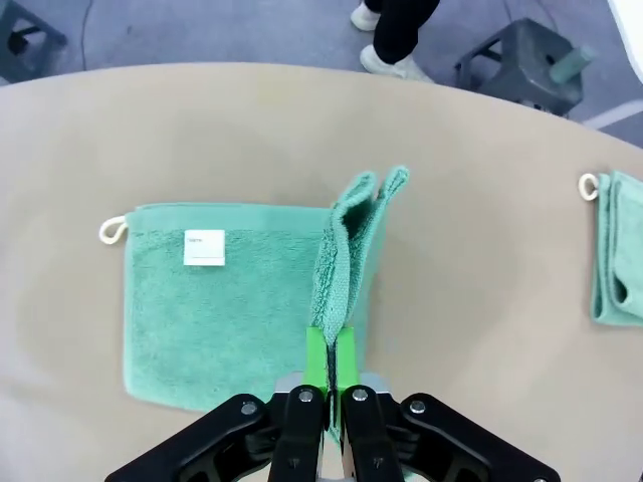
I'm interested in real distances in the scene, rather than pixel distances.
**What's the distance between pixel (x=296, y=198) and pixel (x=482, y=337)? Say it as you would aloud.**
twenty-one centimetres

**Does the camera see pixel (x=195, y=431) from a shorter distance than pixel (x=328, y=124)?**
yes

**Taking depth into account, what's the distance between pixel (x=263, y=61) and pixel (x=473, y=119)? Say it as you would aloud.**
one hundred nine centimetres

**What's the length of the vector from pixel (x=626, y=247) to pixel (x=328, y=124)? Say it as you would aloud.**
thirty-six centimetres

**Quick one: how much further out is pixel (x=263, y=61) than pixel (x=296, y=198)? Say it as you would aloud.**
eighty-eight centimetres

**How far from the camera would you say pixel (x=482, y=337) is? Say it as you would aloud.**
thirty-one centimetres

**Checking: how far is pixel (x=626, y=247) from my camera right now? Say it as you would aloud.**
thirty-one centimetres

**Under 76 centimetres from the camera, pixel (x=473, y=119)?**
yes

